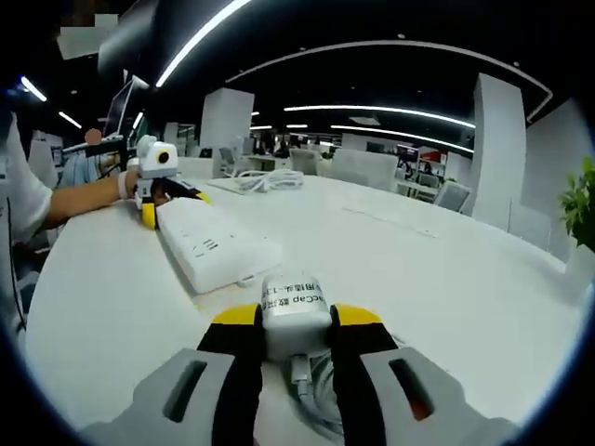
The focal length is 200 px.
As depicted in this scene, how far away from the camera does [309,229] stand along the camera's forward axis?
31.0cm

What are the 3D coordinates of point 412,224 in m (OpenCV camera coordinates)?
(0.270, 0.005, 0.405)

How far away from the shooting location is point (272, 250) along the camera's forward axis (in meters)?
0.19

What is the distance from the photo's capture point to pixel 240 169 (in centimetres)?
350.1

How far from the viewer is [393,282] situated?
0.610 feet

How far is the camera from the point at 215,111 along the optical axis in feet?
13.76

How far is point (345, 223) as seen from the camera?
0.36 metres

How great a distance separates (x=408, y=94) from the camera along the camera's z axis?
9.790 feet

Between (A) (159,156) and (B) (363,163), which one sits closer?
(A) (159,156)

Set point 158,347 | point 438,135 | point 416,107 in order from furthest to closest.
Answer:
point 438,135 → point 416,107 → point 158,347

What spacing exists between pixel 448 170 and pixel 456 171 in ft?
0.76

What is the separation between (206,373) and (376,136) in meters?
5.66

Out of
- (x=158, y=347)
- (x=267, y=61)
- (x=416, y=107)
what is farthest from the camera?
(x=416, y=107)

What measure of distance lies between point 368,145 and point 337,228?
16.823 feet

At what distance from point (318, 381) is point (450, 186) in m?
1.67

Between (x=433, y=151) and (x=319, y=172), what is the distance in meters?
4.48

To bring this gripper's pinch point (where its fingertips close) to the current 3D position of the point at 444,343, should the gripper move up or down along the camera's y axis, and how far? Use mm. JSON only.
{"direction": "down", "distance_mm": 41}

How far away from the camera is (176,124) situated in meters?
4.25

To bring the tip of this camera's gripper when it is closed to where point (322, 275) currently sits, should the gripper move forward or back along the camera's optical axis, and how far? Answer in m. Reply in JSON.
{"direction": "forward", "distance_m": 0.064}

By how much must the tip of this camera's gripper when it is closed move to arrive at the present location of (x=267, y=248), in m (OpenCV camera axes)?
(-0.039, -0.030, 0.055)

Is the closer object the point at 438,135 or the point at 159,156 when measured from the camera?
the point at 159,156

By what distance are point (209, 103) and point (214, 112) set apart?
0.46 meters

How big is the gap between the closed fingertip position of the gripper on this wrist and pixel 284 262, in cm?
8.5

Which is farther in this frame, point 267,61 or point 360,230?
point 267,61

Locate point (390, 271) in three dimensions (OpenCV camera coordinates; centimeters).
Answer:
(10.9, 5.8, 20.7)

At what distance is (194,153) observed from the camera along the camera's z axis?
2.80 m

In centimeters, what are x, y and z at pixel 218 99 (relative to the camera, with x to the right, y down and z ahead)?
(-205.4, -319.1, 411.4)
